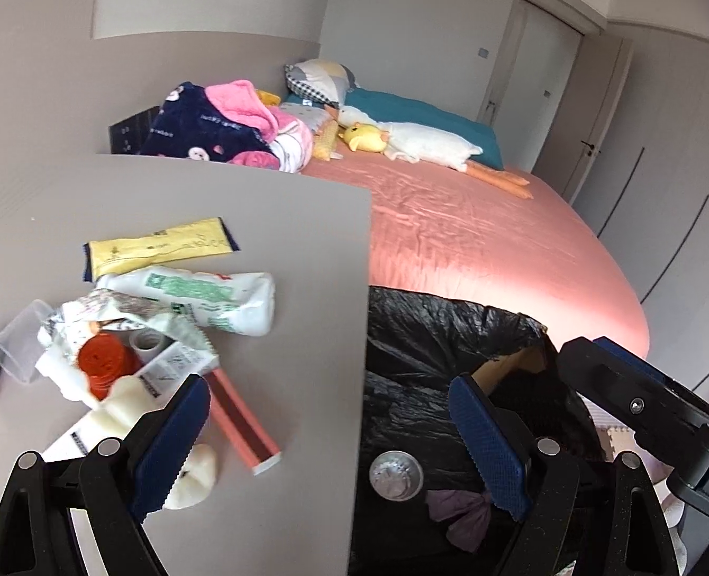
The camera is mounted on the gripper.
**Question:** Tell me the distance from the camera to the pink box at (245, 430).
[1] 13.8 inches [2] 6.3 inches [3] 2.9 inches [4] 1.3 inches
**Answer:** [2]

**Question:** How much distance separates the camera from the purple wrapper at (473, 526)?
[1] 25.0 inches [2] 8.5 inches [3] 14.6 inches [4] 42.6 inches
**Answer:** [3]

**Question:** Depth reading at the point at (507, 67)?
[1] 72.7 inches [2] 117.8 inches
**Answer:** [2]

